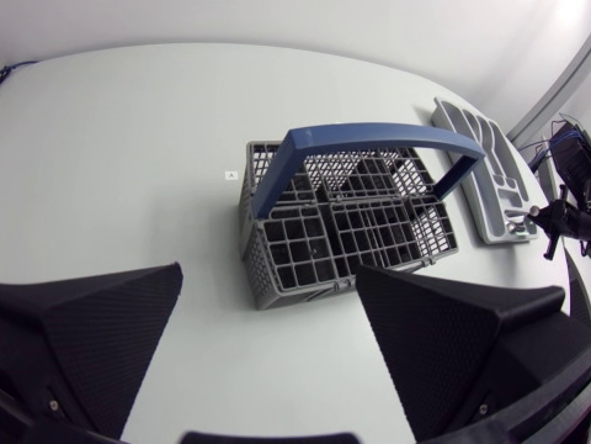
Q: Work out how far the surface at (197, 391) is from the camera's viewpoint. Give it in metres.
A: around 0.251 metres
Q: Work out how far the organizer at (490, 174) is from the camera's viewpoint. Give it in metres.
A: around 0.506 metres
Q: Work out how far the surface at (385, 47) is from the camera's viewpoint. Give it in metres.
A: around 0.628 metres
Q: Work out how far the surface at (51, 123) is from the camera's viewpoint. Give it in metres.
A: around 0.322 metres
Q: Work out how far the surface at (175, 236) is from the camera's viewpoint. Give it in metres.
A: around 0.320 metres
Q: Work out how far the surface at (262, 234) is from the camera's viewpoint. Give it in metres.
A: around 0.223 metres
